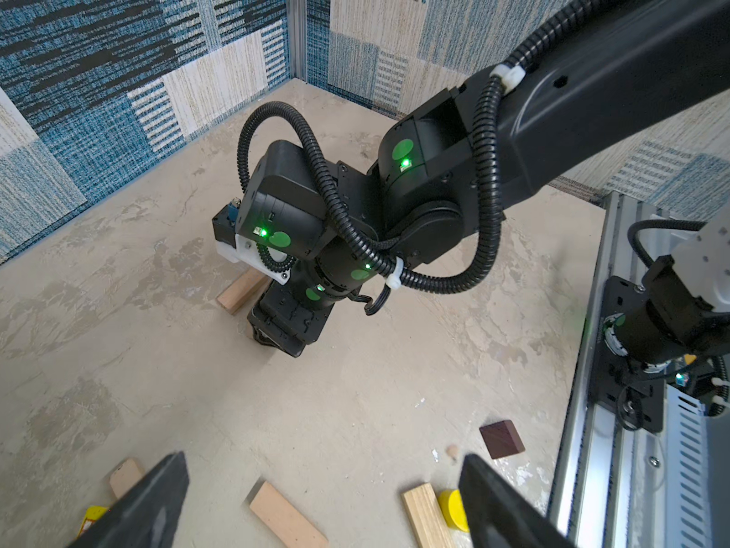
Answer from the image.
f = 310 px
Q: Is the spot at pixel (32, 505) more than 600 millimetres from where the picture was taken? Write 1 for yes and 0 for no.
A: 0
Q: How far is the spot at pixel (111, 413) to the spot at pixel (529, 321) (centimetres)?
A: Best guess: 52.6 centimetres.
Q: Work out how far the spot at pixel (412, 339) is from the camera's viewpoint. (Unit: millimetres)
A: It's roughly 413 millimetres from the lens.
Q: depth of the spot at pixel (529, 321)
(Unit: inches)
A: Roughly 17.9 inches.
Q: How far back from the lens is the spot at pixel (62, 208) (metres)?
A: About 0.431 metres from the camera.
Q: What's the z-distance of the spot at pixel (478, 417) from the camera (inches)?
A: Roughly 14.8 inches from the viewpoint.
